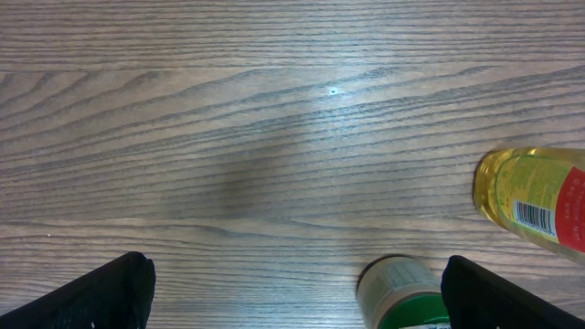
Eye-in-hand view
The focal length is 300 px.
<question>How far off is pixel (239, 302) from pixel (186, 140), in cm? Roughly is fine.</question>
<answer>14 cm</answer>
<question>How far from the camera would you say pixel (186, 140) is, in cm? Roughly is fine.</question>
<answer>24 cm</answer>
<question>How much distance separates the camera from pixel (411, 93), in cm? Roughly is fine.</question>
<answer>23 cm</answer>
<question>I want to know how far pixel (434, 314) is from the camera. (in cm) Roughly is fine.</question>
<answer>17 cm</answer>
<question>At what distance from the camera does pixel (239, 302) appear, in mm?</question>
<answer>252 mm</answer>
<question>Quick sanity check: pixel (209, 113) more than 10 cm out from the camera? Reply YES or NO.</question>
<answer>YES</answer>
